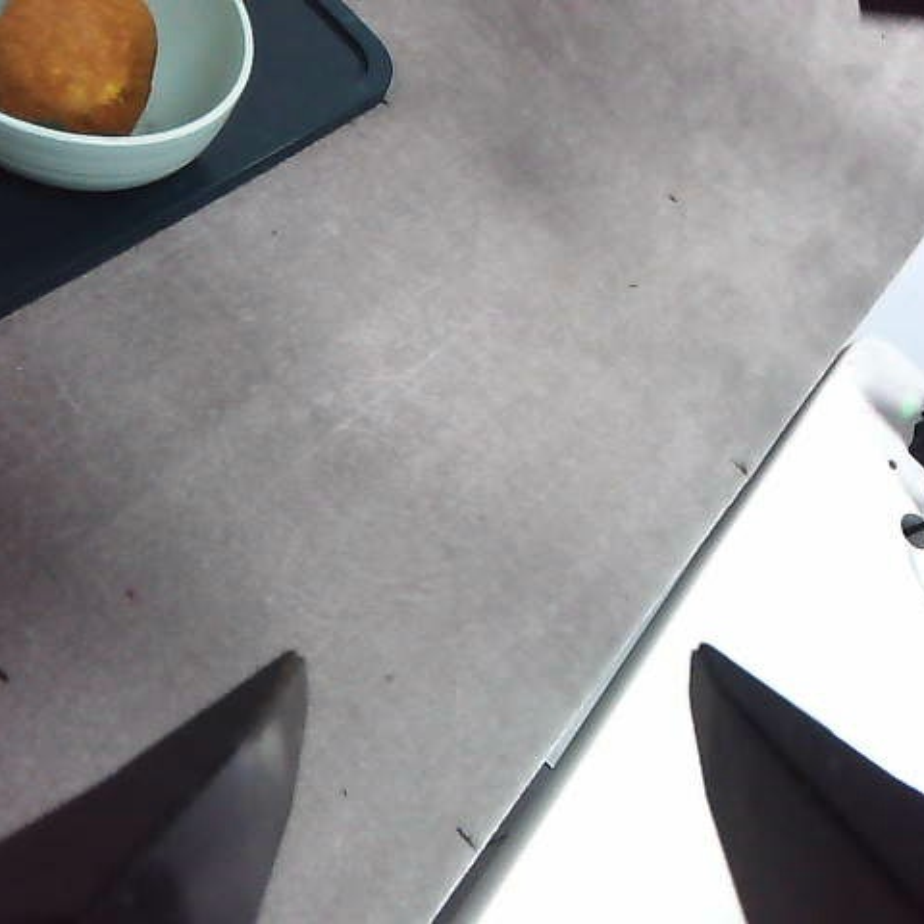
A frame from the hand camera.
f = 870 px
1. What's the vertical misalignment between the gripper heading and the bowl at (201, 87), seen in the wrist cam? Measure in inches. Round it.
Up by 3 in
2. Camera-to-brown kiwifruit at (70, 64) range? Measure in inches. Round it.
~12 in
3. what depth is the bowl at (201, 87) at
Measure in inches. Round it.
~14 in
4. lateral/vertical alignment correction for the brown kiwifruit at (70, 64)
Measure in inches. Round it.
Left by 6 in and up by 4 in
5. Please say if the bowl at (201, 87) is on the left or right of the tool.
Left
